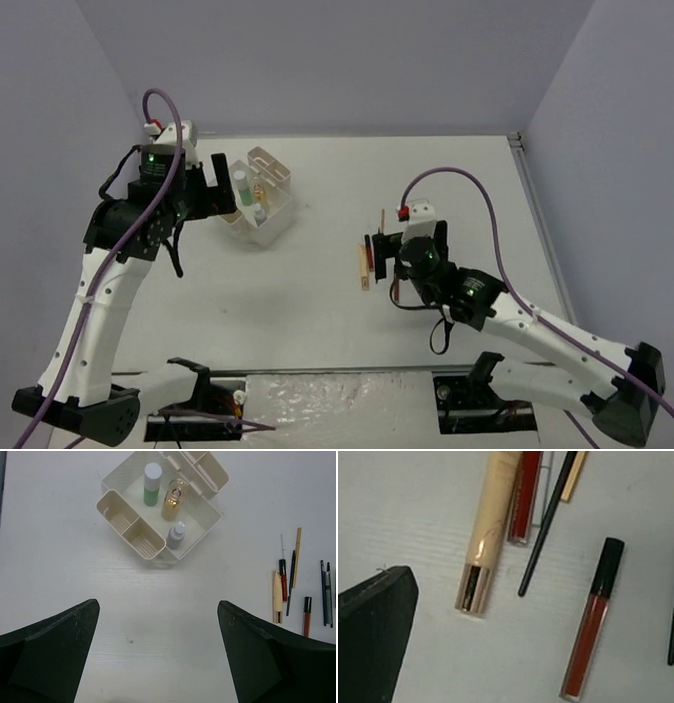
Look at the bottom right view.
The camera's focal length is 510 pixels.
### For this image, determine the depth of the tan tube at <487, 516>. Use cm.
roughly 32.7 cm

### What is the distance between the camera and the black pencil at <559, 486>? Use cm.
roughly 33.7 cm

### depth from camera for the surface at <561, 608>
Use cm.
roughly 33.0 cm

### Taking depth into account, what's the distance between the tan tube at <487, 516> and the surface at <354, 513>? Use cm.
roughly 9.5 cm

